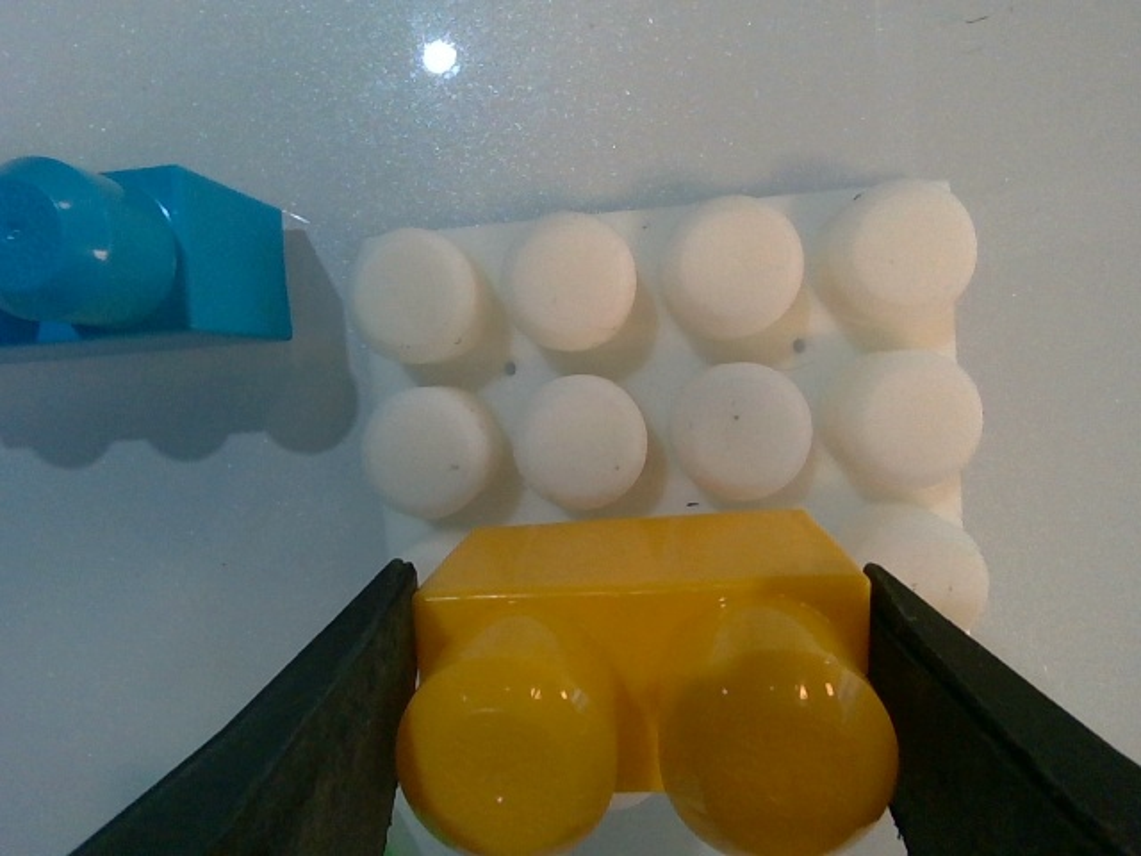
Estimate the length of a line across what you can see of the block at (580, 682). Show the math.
Physical size ≈ 4.9 cm
Edges: (421, 682), (865, 682)
Apparent size = 865 − 421 = 444 px
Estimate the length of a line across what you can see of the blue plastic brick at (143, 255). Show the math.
Physical size ≈ 3.0 cm
Edges: (141, 170), (146, 340)
Apparent size = √((146 − 141)² + (340 − 170)²) = 170 px
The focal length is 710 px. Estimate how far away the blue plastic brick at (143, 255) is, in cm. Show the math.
Distance = focal length × physical size / apparent size = 710 × 3.0 / 170 = 12.5 cm
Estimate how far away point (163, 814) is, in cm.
5.8
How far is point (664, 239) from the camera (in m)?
0.145
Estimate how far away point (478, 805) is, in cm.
7.8
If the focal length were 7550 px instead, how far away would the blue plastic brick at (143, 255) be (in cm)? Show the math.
Distance = focal length × physical size / apparent size = 7550 × 3.0 / 170 = 133.2 cm
